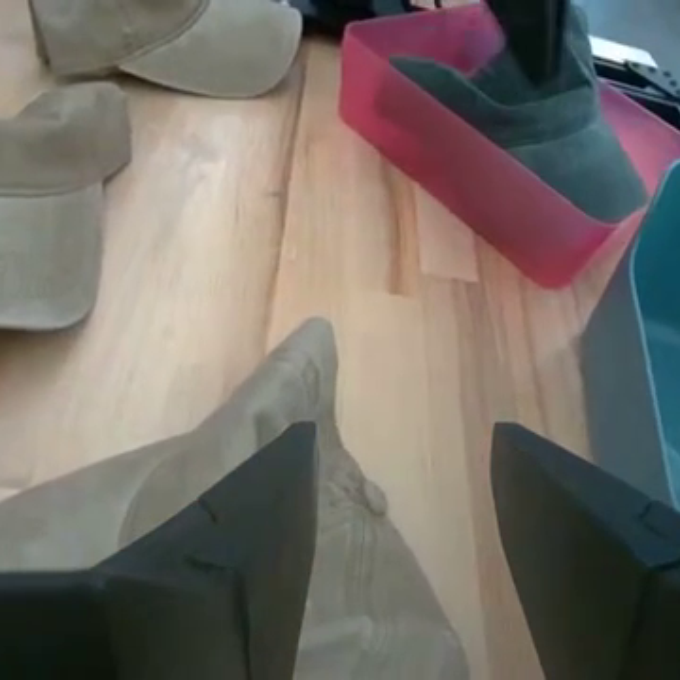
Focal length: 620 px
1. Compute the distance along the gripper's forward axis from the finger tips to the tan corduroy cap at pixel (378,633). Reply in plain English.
4.0 inches forward.
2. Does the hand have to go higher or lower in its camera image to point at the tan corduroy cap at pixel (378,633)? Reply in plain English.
Down, in its own frame.
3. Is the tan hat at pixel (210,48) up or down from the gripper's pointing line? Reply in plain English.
Shift up.
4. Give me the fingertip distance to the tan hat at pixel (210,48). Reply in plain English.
That's about 17.5 inches.
